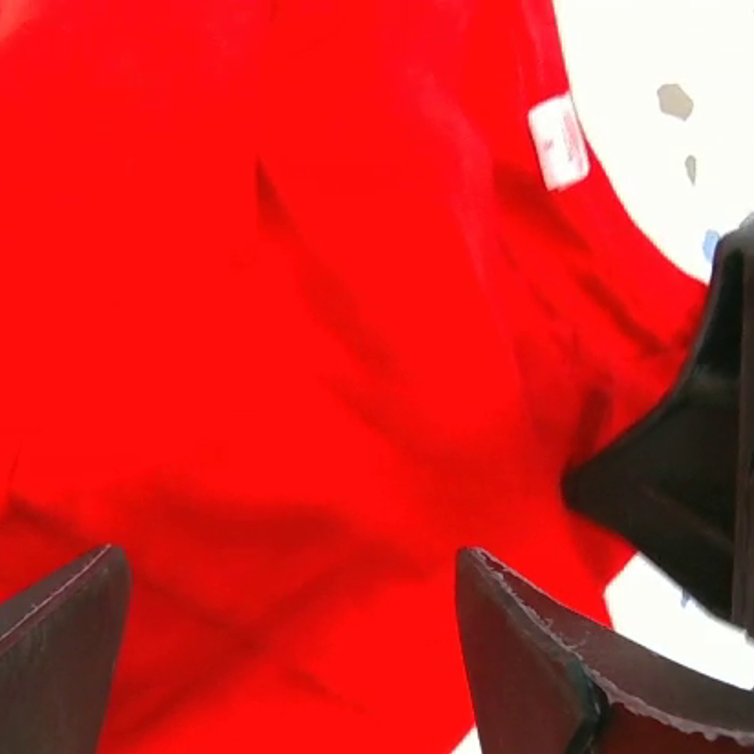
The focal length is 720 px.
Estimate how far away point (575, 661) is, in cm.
8.7
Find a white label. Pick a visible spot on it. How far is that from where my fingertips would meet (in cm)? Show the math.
Where the fingertips would meet: at (289, 563), depth ≈ 14.8 cm
White label: at (555, 127), depth ≈ 23.2 cm
Ahead = object depth - fingertip depth = 23.2 - 14.8 = 8.4 cm
Right of the fingertips ≈ 8.2 cm
Down from the fingertips ≈ -12.8 cm
Distance = √(ahead² + right² + down²) = √(8.4² + 8.2² + (-12.8)²) = 17.4 cm
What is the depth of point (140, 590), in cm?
18.4
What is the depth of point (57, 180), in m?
0.172
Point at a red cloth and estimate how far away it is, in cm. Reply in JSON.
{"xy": [216, 288], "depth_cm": 18.8}
